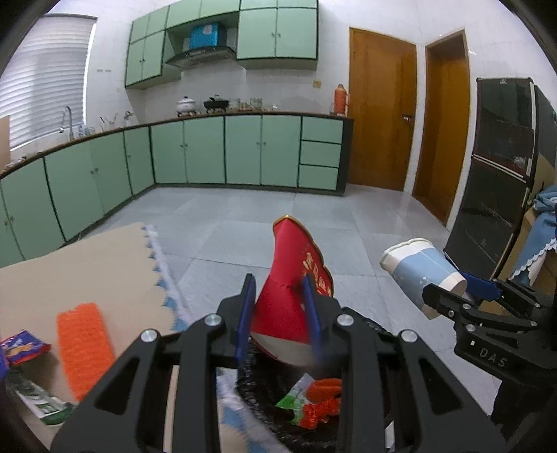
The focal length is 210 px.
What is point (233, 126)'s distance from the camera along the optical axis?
1.84 metres

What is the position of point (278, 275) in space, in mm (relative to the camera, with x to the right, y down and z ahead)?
(-1, 25, 113)

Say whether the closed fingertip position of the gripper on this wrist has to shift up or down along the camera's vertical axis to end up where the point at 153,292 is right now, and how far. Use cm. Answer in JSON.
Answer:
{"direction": "down", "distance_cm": 4.2}

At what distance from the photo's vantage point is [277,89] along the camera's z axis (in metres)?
2.10

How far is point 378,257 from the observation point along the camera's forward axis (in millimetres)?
1181

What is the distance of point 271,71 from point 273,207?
1.67 meters

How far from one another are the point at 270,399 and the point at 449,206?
6.966 ft

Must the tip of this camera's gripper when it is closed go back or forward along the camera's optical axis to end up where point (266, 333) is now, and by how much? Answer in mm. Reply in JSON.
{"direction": "back", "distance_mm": 31}

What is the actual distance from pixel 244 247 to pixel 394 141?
2240 mm

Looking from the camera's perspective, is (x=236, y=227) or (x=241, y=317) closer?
(x=241, y=317)

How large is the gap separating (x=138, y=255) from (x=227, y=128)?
1.89 meters

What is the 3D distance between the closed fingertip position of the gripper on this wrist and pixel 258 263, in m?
0.99

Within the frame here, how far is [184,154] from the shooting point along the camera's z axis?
2029 millimetres

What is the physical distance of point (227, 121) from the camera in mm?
1826

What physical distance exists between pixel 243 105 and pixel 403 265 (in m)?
2.20

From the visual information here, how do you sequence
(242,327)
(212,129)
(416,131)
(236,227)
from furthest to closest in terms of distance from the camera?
(416,131)
(212,129)
(236,227)
(242,327)

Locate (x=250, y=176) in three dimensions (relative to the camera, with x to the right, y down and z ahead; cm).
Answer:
(-30.1, -51.8, 207.8)

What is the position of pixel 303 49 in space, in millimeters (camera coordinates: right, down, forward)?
(213, -1703, 1496)

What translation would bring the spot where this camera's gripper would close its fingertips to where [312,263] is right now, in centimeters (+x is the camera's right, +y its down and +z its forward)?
(2.1, -1.2, 0.7)

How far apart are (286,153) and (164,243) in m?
1.33

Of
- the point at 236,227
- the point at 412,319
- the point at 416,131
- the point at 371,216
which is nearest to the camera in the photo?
the point at 412,319

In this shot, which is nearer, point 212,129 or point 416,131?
point 212,129

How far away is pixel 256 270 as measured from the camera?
41.51 inches

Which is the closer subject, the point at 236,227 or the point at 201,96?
the point at 236,227

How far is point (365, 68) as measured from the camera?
1847mm

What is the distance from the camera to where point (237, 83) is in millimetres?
2090

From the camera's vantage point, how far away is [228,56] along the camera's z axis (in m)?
1.75
